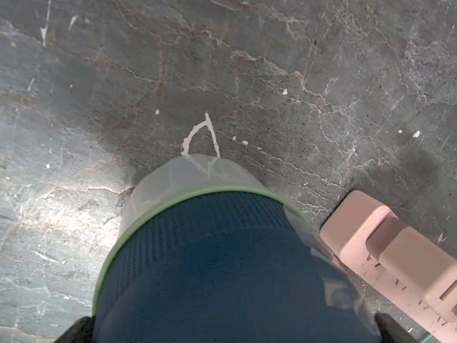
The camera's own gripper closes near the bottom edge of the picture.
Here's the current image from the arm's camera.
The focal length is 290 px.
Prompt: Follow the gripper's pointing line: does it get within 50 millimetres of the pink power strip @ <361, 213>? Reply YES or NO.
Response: NO.

